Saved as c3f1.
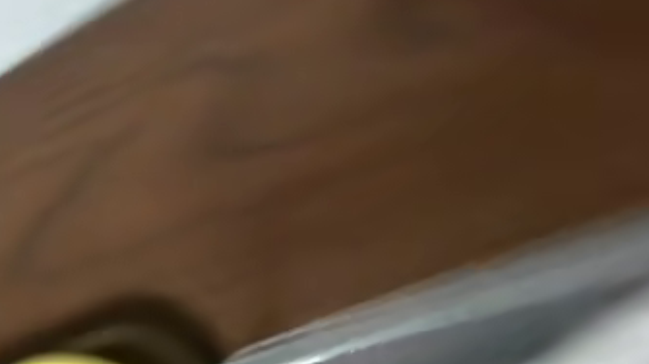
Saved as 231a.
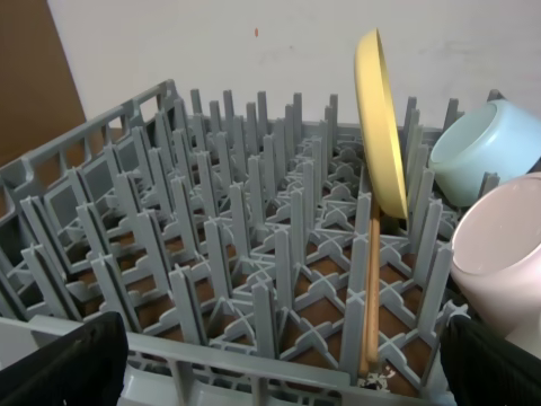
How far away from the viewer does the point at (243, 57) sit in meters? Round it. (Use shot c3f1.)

About 0.31 m from the camera.

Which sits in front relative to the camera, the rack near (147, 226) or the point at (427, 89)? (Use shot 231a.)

The rack near (147, 226).

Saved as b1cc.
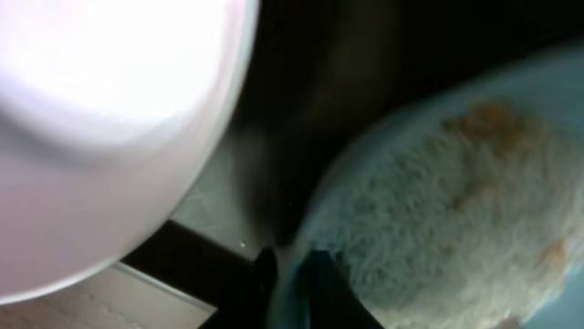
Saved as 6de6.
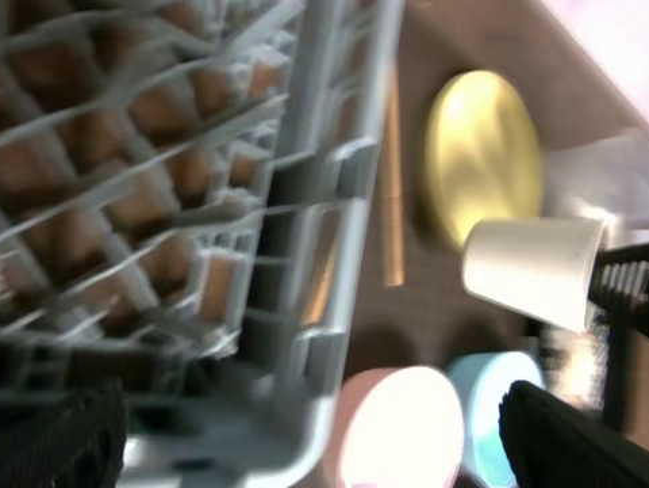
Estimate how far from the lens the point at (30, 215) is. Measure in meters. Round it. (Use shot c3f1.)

It's 0.33 m away.

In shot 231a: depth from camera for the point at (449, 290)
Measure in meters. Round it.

The point at (449, 290) sits about 0.30 m away.

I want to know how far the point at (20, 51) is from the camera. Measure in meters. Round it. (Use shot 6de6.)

It's about 0.20 m away.

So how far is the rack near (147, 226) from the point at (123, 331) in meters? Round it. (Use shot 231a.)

The distance is about 0.19 m.

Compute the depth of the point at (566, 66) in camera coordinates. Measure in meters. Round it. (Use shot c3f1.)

Roughly 0.27 m.

